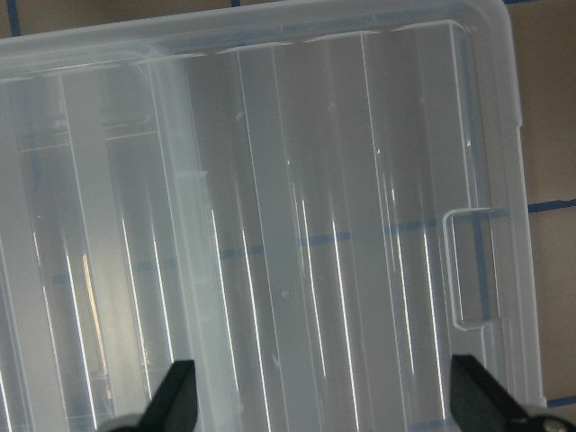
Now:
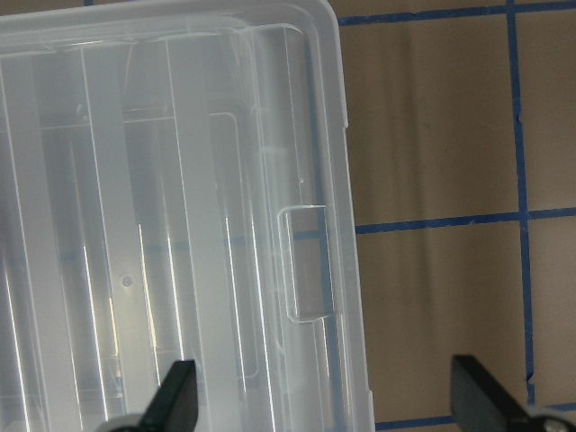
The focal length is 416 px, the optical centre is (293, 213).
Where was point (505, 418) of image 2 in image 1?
on the gripper
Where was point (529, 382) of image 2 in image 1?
hidden
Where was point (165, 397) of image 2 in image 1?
on the gripper
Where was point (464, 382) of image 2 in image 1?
on the gripper
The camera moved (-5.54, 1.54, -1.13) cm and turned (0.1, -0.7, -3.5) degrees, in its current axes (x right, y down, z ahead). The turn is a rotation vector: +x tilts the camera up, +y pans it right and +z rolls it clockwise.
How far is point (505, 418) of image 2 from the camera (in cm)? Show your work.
Match in image 1: it moves with the camera, so can't triangulate
Depth ≈ 11.0 cm
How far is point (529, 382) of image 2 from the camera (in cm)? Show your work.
Match in image 1: hidden, so can't triangulate
Depth ≈ 50.3 cm
